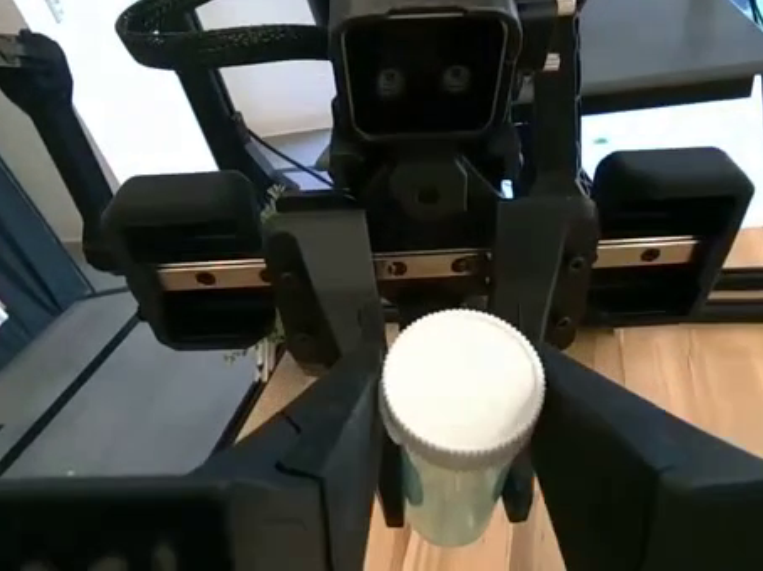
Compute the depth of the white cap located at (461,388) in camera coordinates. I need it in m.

0.088 m

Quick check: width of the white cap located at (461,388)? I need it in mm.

26 mm

